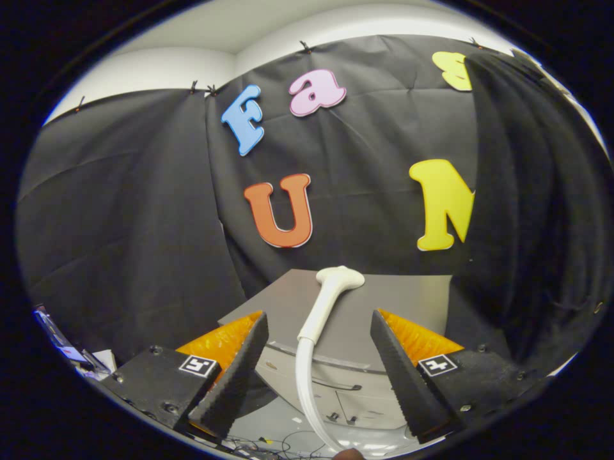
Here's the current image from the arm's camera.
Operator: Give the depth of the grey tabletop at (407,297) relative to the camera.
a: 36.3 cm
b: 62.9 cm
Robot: a: 36.3 cm
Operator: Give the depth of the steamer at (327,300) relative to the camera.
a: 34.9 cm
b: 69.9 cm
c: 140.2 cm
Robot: a: 34.9 cm
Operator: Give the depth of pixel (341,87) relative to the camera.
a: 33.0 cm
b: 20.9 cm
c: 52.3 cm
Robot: c: 52.3 cm
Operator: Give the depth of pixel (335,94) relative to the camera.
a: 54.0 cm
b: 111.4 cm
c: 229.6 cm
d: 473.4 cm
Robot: a: 54.0 cm
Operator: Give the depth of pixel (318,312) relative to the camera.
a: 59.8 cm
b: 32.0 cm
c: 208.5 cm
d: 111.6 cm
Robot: b: 32.0 cm
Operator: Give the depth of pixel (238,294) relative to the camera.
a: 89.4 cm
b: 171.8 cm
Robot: a: 89.4 cm
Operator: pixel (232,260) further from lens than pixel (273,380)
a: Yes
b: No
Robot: a: Yes
